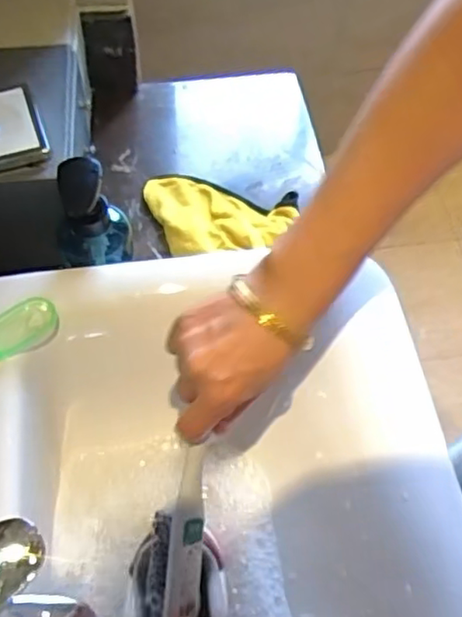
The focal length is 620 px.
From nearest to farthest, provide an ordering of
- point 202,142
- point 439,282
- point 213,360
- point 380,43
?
point 213,360
point 202,142
point 380,43
point 439,282

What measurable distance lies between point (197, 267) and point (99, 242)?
8.5 cm

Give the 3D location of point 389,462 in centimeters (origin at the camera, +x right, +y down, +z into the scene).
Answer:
(11.2, 10.9, 44.3)

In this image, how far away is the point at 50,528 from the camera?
50.4cm

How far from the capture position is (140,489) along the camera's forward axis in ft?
1.69

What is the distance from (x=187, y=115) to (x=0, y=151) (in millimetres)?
295

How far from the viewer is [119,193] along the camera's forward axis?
673 mm

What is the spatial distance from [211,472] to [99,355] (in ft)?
0.45

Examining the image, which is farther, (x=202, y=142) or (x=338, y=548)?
(x=202, y=142)

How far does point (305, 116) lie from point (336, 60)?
62.0cm

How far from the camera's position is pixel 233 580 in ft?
1.56

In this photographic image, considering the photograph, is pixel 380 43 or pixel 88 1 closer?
pixel 88 1

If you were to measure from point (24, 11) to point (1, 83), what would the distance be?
13.0 cm

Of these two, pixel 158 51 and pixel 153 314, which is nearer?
pixel 153 314

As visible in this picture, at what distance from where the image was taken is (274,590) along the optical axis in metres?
0.48

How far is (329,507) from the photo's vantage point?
467 millimetres

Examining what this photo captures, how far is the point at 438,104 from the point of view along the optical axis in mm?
329

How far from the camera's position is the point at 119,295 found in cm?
51.3

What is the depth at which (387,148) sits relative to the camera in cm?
34.4

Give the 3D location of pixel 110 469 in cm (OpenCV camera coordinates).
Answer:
(-10.1, 13.6, 51.8)

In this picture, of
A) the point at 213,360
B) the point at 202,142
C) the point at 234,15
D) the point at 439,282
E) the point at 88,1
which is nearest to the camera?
the point at 213,360

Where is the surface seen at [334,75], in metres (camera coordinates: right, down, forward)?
(0.215, -0.485, 1.304)

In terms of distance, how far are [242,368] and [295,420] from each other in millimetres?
159
